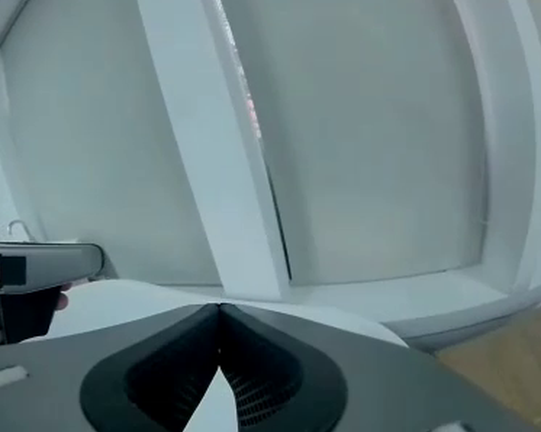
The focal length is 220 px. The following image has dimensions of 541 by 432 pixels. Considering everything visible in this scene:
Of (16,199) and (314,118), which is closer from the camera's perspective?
(314,118)

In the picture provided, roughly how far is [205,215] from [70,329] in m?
0.824

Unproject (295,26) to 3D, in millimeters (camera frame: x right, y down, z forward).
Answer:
(109, -596, 564)

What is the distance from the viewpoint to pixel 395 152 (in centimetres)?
68.6

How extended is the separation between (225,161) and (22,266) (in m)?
0.554

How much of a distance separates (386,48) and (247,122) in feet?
1.672

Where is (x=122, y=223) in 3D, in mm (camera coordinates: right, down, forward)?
(-760, 58, 974)

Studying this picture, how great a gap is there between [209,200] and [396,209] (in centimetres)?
64.4

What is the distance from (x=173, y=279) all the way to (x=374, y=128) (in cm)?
110.9

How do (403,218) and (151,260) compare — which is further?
(151,260)

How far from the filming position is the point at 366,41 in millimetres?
559

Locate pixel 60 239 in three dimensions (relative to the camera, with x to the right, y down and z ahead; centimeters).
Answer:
(-152.3, 22.6, 116.1)

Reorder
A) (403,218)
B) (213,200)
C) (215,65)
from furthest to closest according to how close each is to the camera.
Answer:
1. (403,218)
2. (213,200)
3. (215,65)

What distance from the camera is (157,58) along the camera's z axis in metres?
0.497

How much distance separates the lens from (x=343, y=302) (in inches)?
32.76

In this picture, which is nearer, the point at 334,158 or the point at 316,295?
the point at 334,158

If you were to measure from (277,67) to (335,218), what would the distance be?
0.554 metres

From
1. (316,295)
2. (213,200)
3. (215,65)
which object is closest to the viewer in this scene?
(215,65)

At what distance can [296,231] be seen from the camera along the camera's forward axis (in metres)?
0.845

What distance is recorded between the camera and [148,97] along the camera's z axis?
2.311ft

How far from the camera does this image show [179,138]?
591 mm

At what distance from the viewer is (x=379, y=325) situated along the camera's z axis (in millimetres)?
612

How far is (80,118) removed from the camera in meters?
0.768
